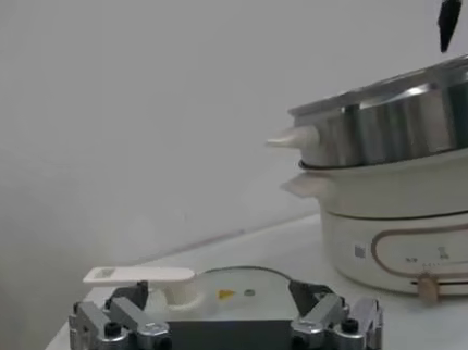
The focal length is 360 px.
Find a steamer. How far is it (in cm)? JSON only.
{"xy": [417, 114], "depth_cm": 30.8}
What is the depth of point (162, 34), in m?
0.70
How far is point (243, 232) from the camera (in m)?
0.79
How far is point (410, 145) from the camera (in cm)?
31.7
